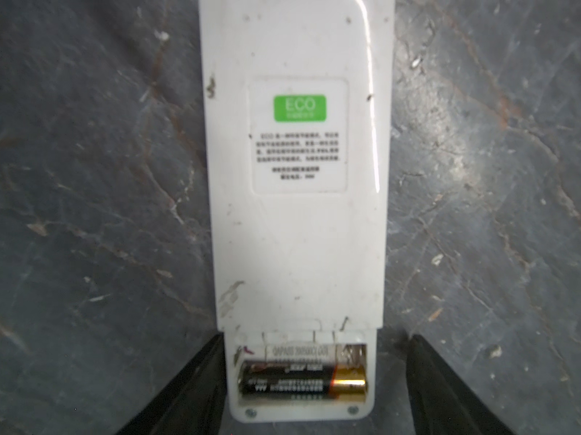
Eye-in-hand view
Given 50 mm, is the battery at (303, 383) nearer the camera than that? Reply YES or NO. NO
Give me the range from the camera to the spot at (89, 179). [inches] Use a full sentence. Seen from the camera, the spot at (89, 179) lies at a depth of 3.8 in.
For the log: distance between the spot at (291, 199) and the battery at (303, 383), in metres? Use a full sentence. Going straight from the spot at (291, 199) to the battery at (303, 383) covers 0.062 m.
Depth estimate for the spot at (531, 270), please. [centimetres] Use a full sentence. The spot at (531, 270) has a depth from the camera of 8.7 cm.
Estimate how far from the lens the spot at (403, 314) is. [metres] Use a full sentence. From the lens, the spot at (403, 314) is about 0.094 m away.
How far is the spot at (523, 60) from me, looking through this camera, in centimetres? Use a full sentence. The spot at (523, 60) appears at a camera distance of 7.6 cm.
